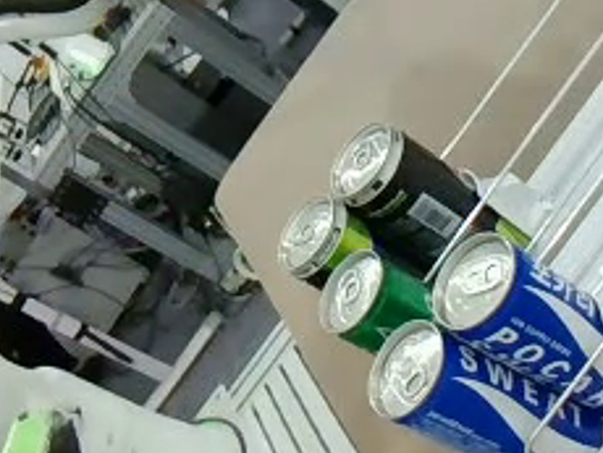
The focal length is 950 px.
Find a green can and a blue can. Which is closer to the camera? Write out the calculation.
Green can: at (368, 299), depth ≈ 51.1 cm
Blue can: at (502, 305), depth ≈ 43.4 cm
Compare the depths: 43.4 < 51.1
Closer to the camera: blue can
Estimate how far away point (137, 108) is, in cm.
252.7
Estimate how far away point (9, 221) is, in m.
3.34
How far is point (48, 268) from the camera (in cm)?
333.0
